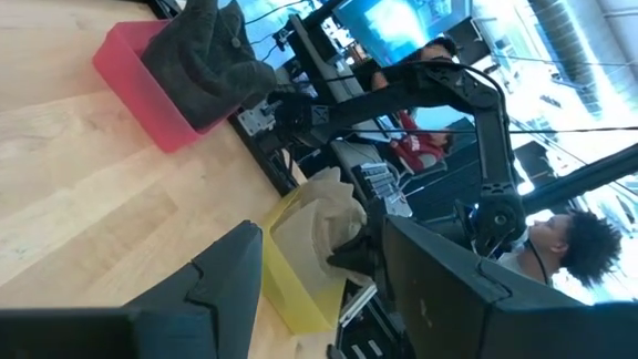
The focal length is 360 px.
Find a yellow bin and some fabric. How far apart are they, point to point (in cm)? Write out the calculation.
Yellow bin: pixel (309, 314), depth ≈ 54.0 cm
Fabric: pixel (213, 78), depth ≈ 54.9 cm
Difference in the image plane ≈ 38.7 cm
Depth difference = 54.9 - 54.0 = 0.9 cm
Distance = √(difference in the image plane² + depth difference²) = √(38.7² + 0.9²) = 38.7 cm
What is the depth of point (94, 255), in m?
0.360
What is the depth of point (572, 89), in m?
3.988
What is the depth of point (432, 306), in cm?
7.7
